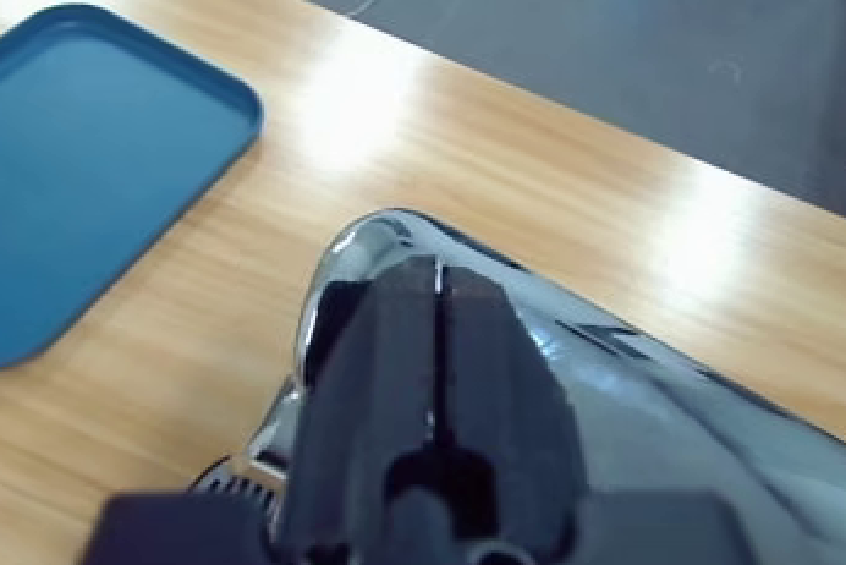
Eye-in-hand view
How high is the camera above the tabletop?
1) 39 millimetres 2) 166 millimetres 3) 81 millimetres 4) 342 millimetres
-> 4
